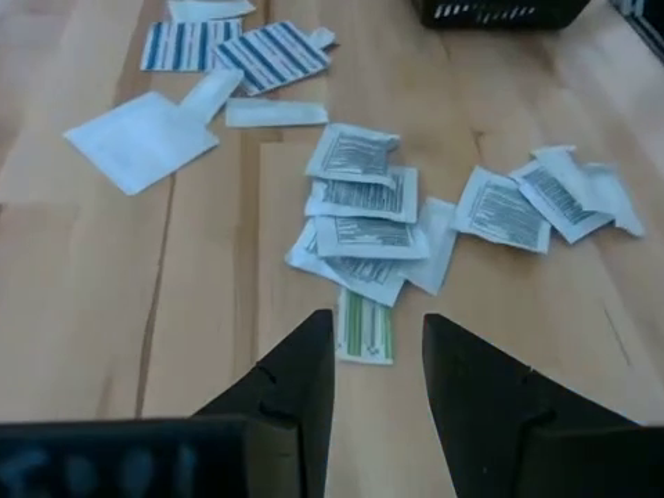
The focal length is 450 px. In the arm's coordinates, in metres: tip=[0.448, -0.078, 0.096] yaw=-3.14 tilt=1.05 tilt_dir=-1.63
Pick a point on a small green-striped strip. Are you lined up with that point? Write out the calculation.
Small green-striped strip: at (364, 329)
Where the gripper would land if it went straight down: (347, 438)
Error right in the picture: about 0.008 m
Error up in the picture: about 0.045 m
Picture right, in the arm's axes = (cos(yaw), sin(yaw)) = (cos(-3.14), sin(-3.14)) = (-1.000, -0.002)
Picture up, in the arm's axes = (-sin(yaw), cos(yaw)) = (0.002, -1.000)
Move = error right * picture right + error up * picture up = 0.008 * (-1.000, -0.002) + 0.045 * (0.002, -1.000) = (-0.008, -0.045) m
Goal = tip + move = (0.448, -0.078) + (-0.008, -0.045) = (0.440, -0.123) m
Length of the move = sqrt((-0.008)^2 + (-0.045)^2) = 0.046 m
Lined up (within 0.02 m)? 0.046 >= 0.02, so no
